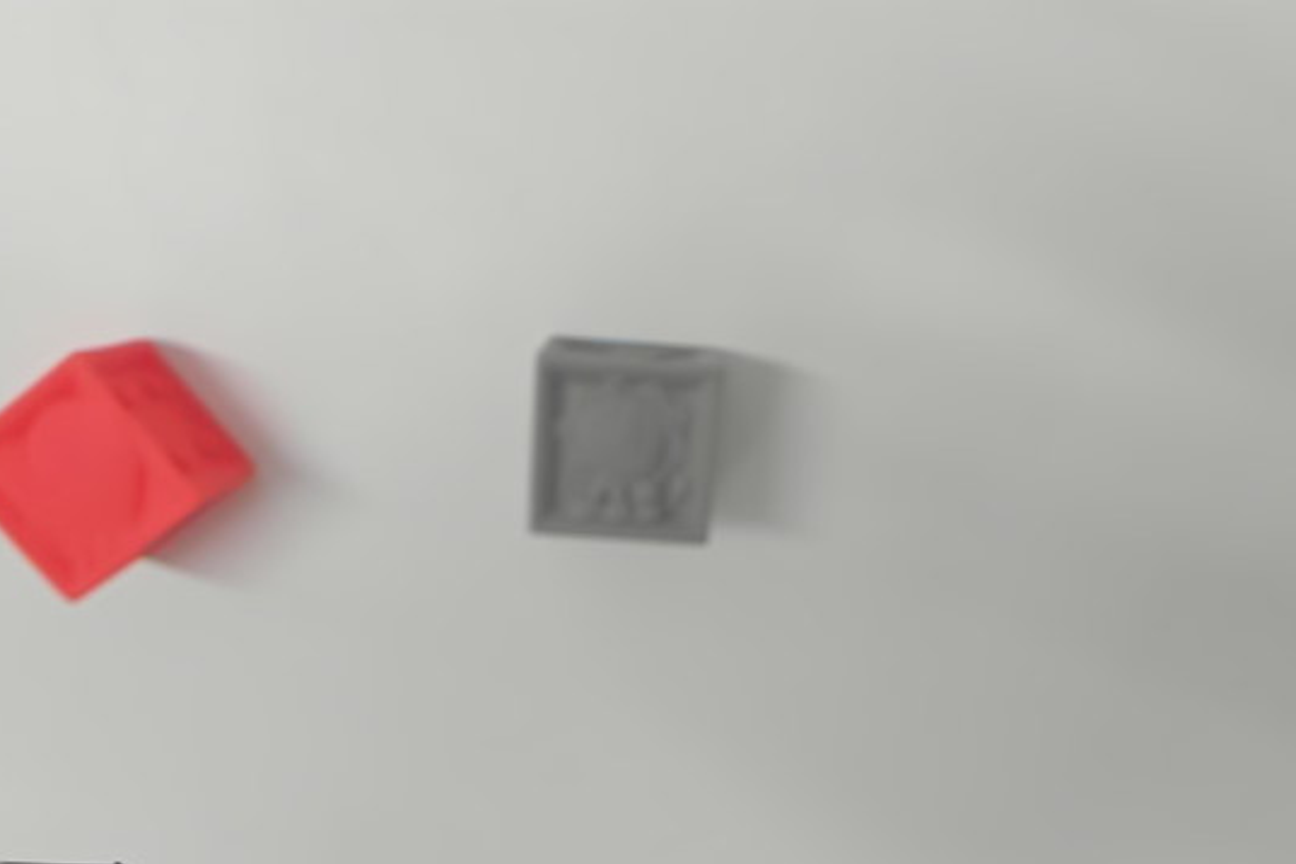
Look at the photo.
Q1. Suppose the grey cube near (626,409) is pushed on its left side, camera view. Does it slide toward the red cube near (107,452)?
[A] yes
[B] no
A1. B

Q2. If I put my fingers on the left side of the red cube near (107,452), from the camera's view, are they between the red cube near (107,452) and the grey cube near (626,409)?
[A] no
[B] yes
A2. A

